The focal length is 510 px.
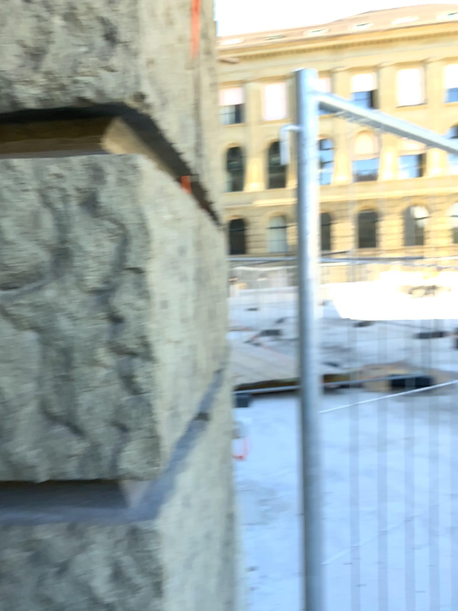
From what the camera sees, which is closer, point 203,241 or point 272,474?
point 203,241

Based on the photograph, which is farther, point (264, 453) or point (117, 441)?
point (264, 453)

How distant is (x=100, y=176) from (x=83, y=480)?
0.44 meters

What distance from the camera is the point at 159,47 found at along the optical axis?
2.70 feet

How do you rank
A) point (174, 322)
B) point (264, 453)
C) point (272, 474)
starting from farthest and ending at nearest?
point (264, 453)
point (272, 474)
point (174, 322)

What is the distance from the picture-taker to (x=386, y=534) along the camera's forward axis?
336cm

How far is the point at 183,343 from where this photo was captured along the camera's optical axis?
0.95 meters

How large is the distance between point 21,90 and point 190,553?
2.68 feet

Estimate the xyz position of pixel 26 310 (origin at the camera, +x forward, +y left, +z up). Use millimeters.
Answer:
(703, 278, -9)

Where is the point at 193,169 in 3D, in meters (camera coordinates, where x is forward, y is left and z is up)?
(1.23, 0.09, 0.32)

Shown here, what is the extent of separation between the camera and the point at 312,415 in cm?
99

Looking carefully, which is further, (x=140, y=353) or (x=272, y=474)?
(x=272, y=474)

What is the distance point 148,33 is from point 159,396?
53cm

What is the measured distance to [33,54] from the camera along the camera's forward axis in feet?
2.26

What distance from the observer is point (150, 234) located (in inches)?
28.3

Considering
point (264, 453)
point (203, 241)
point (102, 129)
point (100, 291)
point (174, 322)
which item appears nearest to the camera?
point (100, 291)

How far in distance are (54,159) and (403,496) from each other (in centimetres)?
391

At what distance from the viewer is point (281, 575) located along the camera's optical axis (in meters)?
2.95

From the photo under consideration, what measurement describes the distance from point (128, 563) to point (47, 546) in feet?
0.38

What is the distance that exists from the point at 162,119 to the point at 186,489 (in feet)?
2.11

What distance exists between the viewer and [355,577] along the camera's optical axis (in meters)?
2.91

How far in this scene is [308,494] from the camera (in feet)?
3.39

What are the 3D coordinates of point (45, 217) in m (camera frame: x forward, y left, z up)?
(0.70, 0.25, 0.12)
